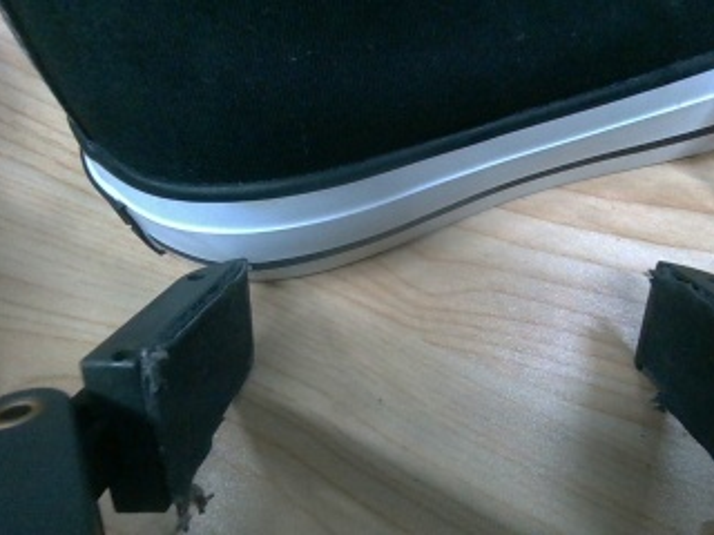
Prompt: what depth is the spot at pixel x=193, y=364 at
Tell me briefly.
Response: Its depth is about 70 millimetres.

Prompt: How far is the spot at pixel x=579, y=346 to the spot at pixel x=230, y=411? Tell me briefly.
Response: Just about 74 millimetres.

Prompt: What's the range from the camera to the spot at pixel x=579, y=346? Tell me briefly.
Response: About 100 millimetres from the camera.

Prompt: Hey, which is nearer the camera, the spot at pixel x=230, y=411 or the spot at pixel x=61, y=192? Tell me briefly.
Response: It looks like the spot at pixel x=230, y=411 is nearer.

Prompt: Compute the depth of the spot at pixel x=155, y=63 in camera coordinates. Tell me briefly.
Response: Estimated at 71 millimetres.

